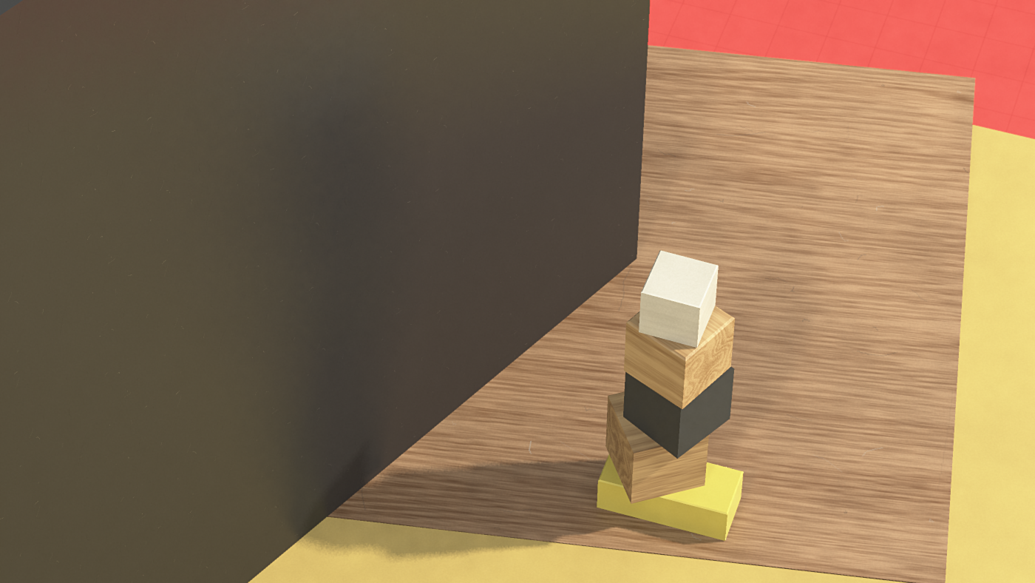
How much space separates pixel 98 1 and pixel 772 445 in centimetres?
46.4

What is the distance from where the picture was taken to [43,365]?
1.195 m

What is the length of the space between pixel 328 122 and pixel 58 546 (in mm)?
196

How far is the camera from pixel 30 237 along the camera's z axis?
1.148m

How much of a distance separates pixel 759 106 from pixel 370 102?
0.373 m

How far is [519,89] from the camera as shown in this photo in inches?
53.71

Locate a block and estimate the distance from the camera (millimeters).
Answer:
(679, 361), 1336 millimeters

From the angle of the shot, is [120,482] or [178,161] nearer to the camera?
[178,161]

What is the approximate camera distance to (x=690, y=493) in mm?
1412

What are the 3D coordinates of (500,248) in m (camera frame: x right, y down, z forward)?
(-0.007, -0.019, 1.423)

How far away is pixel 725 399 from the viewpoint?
138.3cm

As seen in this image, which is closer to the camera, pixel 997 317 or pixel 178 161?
pixel 178 161

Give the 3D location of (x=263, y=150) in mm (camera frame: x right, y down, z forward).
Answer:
(-97, -54, 1236)

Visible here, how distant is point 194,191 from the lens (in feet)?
3.981

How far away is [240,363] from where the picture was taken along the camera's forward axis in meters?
1.303

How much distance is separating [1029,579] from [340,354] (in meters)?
0.316

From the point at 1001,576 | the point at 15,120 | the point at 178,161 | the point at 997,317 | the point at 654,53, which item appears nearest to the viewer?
the point at 15,120

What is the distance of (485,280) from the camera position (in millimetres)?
1428
